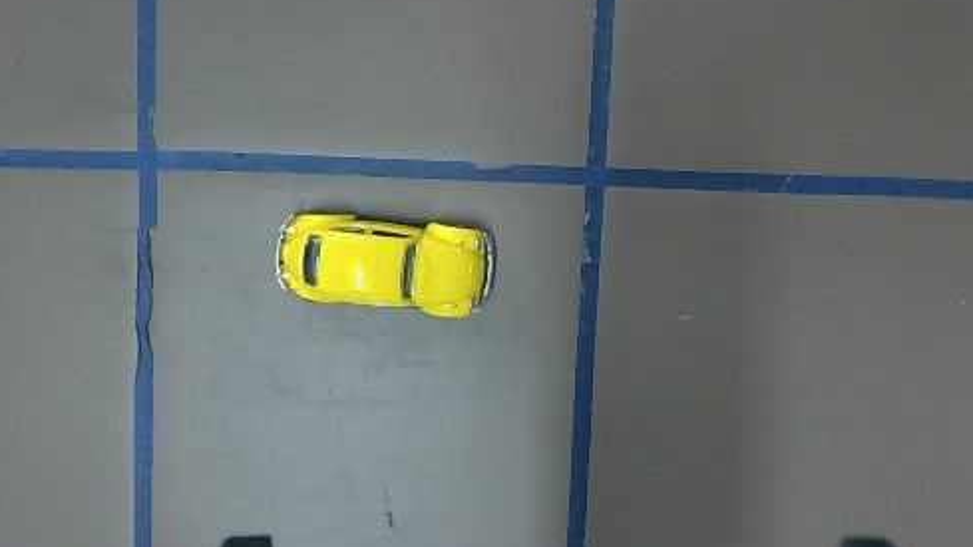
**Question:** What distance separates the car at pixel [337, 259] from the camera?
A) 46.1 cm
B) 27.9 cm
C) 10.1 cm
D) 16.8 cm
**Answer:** A

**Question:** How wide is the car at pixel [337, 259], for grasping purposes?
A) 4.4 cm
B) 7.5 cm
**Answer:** A

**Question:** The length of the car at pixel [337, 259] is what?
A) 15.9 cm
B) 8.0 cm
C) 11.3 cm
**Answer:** C

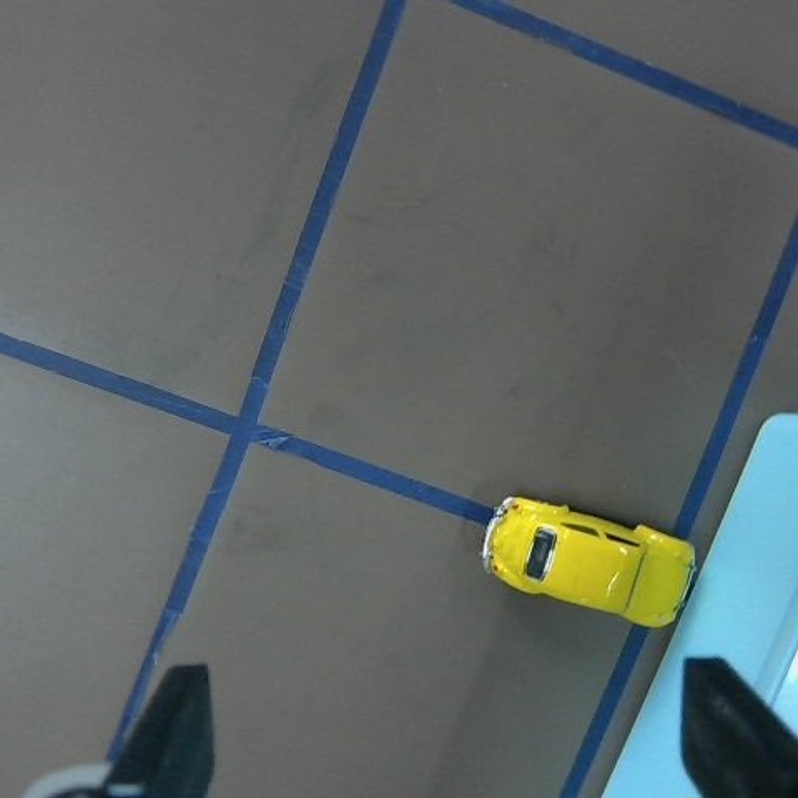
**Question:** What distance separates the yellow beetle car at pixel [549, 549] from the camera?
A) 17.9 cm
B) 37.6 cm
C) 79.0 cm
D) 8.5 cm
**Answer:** B

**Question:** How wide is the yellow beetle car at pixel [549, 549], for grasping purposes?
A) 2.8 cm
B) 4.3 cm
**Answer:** B

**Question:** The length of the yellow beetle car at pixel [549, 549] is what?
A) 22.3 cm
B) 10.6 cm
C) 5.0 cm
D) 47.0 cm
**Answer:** B

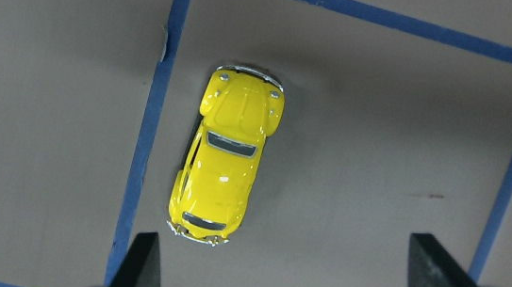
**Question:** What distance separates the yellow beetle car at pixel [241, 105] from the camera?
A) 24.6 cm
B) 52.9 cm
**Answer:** A

